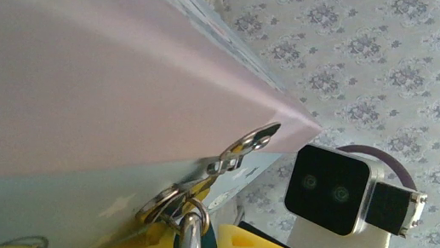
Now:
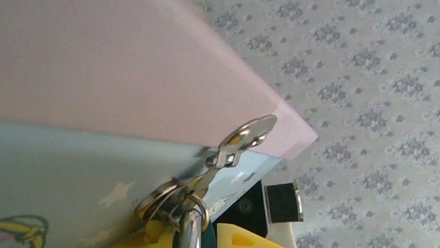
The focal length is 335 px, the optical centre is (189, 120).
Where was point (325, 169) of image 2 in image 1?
[348, 65]
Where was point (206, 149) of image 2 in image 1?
moved
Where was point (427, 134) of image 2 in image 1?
out of view
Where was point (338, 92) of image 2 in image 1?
out of view
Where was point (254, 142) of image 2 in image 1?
moved
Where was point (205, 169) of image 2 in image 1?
moved
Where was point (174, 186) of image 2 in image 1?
moved
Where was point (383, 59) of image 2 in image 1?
out of view
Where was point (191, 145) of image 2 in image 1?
moved
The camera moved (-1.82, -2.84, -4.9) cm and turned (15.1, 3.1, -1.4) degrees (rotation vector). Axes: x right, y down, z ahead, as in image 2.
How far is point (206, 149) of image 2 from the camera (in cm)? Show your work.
Match in image 1: it moved, so can't triangulate
Estimated depth ≈ 7.8 cm
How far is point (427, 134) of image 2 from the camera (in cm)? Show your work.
Match in image 1: out of view, so can't triangulate
Estimated depth ≈ 59.6 cm
